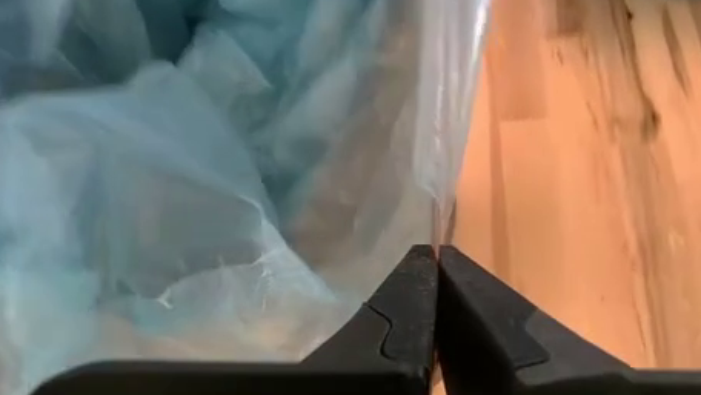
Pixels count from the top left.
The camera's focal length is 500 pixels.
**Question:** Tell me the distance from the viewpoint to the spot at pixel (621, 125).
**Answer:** approx. 0.400 m

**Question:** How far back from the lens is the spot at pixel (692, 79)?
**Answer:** approx. 0.396 m

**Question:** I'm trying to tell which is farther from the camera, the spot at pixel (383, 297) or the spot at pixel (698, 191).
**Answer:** the spot at pixel (698, 191)

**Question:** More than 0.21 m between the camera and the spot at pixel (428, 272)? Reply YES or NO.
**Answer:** NO

